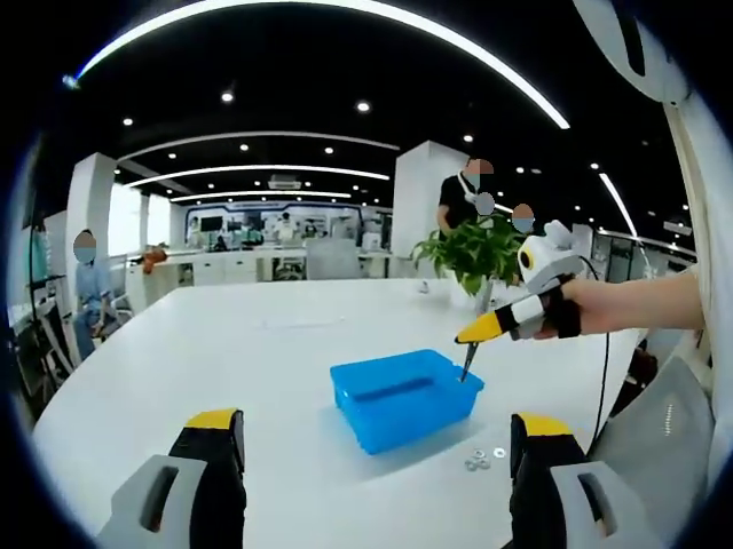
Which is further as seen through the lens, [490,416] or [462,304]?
[462,304]

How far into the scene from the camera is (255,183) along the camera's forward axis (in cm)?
464.9

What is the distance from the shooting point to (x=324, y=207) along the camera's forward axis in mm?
4922

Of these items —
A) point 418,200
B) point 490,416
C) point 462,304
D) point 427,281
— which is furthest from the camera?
point 418,200

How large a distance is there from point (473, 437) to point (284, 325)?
1.597 ft

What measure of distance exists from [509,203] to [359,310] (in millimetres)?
4702

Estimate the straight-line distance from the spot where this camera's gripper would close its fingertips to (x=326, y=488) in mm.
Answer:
145

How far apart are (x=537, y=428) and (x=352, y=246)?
1990 millimetres

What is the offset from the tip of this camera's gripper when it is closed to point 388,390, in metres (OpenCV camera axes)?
(0.008, 0.077, 0.220)

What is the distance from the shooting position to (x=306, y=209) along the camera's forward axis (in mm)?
4854

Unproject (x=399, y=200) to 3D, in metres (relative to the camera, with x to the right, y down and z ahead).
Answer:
(0.287, -1.502, 3.535)

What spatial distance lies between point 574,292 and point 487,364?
263 mm

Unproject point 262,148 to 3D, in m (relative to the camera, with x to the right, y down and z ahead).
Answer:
(-2.080, -2.646, 3.309)

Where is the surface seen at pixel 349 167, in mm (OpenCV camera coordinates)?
(-645, -2736, 4538)

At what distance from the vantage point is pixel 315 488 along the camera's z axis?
17.0 cm

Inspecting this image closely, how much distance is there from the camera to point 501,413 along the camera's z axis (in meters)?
0.287

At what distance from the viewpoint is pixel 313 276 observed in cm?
173.0

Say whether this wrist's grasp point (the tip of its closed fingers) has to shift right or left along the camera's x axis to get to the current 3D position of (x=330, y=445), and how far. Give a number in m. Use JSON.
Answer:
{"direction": "left", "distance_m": 0.060}

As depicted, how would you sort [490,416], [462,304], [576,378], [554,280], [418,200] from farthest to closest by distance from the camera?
[418,200], [462,304], [576,378], [490,416], [554,280]

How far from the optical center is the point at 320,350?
45.8cm

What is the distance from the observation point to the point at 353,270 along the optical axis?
1.954 m

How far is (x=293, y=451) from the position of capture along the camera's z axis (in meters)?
0.213

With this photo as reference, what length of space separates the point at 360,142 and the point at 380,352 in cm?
388.6

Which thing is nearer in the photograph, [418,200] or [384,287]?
[384,287]

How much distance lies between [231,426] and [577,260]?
1.115 ft

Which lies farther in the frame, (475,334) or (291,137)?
(291,137)

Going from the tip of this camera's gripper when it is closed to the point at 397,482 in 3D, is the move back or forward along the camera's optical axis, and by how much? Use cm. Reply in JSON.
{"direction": "forward", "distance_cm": 7.1}
